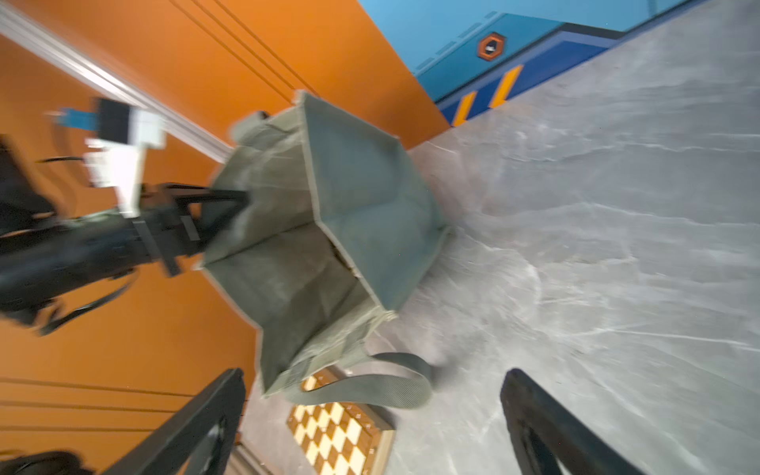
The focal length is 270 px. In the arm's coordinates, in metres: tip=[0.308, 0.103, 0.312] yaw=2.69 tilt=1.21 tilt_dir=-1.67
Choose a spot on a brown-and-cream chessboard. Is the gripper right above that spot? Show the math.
Brown-and-cream chessboard: pixel (341, 440)
Spot straight below the gripper: (571, 418)
Error right in the image ≈ -0.334 m
Error up in the image ≈ -0.025 m
Image right, in the arm's axes = (cos(yaw), sin(yaw)) = (cos(2.69), sin(2.69)) = (-0.900, 0.436)
Image up, in the arm's axes = (-sin(yaw), cos(yaw)) = (-0.436, -0.900)
Move = error right · image right + error up · image up = -0.334 · (-0.900, 0.436) + (-0.025) · (-0.436, -0.900) = (0.312, -0.123) m
New position = tip + move = (0.308, 0.103) + (0.312, -0.123) = (0.620, -0.020) m
Distance to move = √(0.312² + (-0.123)²) = 0.335 m
Lined up (within 0.02 m)? 0.335 ≥ 0.02, so no
